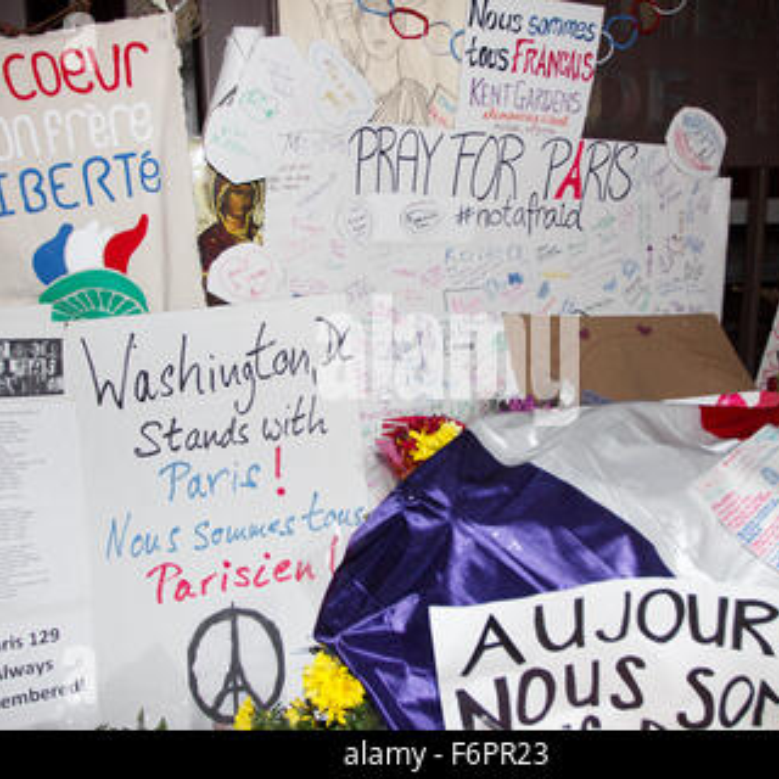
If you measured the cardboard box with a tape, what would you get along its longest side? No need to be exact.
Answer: 0.4 m
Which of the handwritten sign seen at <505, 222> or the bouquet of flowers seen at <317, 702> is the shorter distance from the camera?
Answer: The bouquet of flowers
